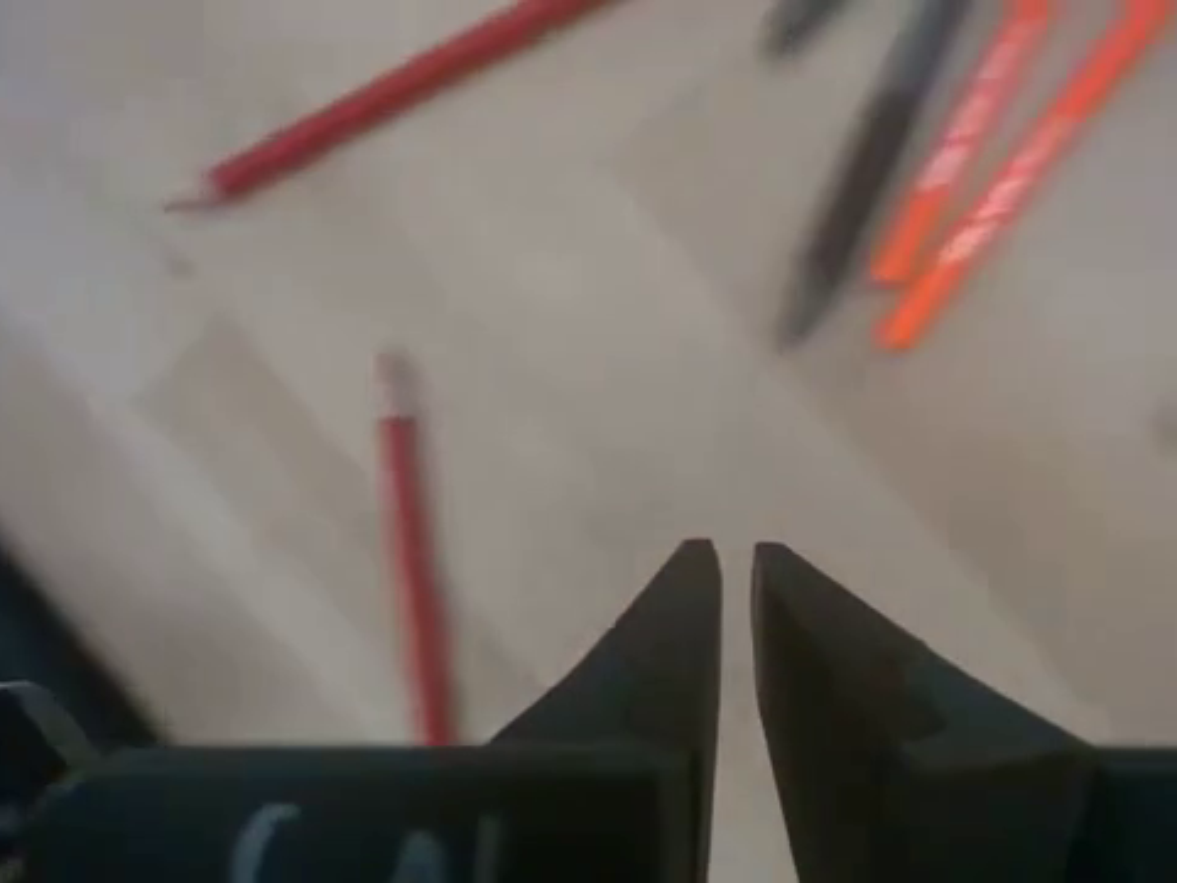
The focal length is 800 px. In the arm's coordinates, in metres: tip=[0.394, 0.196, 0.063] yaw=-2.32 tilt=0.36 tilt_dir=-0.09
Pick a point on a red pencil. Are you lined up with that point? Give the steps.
Red pencil: pixel (447, 64)
Spot straight below the gripper: (789, 500)
Error right in the picture ≈ -0.078 m
Error up in the picture ≈ 0.099 m
Picture right, in the arm's axes = (cos(yaw), sin(yaw)) = (cos(-2.32), sin(-2.32)) = (-0.681, -0.732)
Picture up, in the arm's axes = (-sin(yaw), cos(yaw)) = (0.732, -0.681)
Move = error right * picture right + error up * picture up = -0.078 * (-0.681, -0.732) + 0.099 * (0.732, -0.681) = (0.126, -0.010) m
Target = tip + move = (0.394, 0.196) + (0.126, -0.010) = (0.520, 0.186) m
Distance to move = sqrt(0.126^2 + (-0.010)^2) = 0.126 m
Lined up (within 0.02 m)? 0.126 >= 0.02, so no
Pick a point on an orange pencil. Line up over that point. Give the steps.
Orange pencil: pixel (1124, 45)
Spot straight below the gripper: (789, 500)
Error right in the picture ≈ 0.064 m
Error up in the picture ≈ 0.092 m
Picture right, in the arm's axes = (cos(yaw), sin(yaw)) = (cos(-2.32), sin(-2.32)) = (-0.681, -0.732)
Picture up, in the arm's axes = (-sin(yaw), cos(yaw)) = (0.732, -0.681)
Move = error right * picture right + error up * picture up = 0.064 * (-0.681, -0.732) + 0.092 * (0.732, -0.681) = (0.024, -0.110) m
Target = tip + move = (0.394, 0.196) + (0.024, -0.110) = (0.418, 0.086) m
Distance to move = sqrt(0.024^2 + (-0.110)^2) = 0.113 m
Lined up to begin with (within 0.02 m)? 0.113 >= 0.02, so no
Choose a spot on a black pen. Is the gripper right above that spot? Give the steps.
Black pen: pixel (915, 74)
Spot straight below the gripper: (789, 500)
Error right in the picture ≈ 0.025 m
Error up in the picture ≈ 0.090 m
Picture right, in the arm's axes = (cos(yaw), sin(yaw)) = (cos(-2.32), sin(-2.32)) = (-0.681, -0.732)
Picture up, in the arm's axes = (-sin(yaw), cos(yaw)) = (0.732, -0.681)
Move = error right * picture right + error up * picture up = 0.025 * (-0.681, -0.732) + 0.090 * (0.732, -0.681) = (0.049, -0.080) m
Target = tip + move = (0.394, 0.196) + (0.049, -0.080) = (0.443, 0.116) m
Distance to move = sqrt(0.049^2 + (-0.080)^2) = 0.094 m
Lined up (within 0.02 m)? 0.094 >= 0.02, so no
